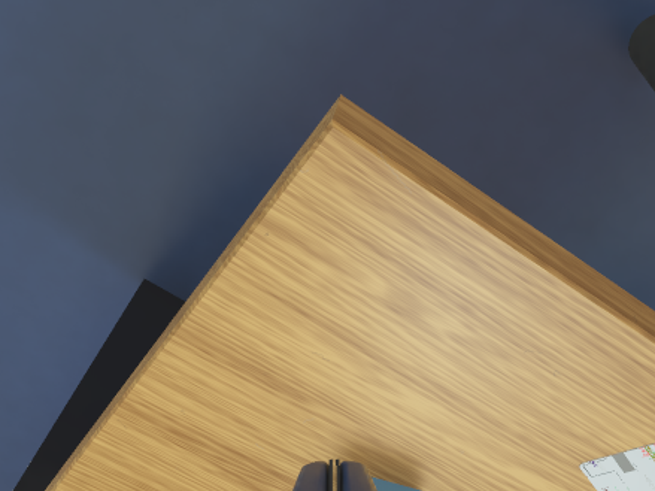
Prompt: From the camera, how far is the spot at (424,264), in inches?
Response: ~11.5 inches

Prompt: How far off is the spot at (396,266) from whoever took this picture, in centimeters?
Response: ~29.6 centimeters

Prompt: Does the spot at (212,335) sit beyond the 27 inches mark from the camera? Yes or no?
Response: No

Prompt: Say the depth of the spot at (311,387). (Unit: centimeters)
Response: ~35.6 centimeters

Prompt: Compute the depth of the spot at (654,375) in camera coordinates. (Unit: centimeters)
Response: ~31.2 centimeters

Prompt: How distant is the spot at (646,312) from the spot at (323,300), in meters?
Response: ~0.165 meters

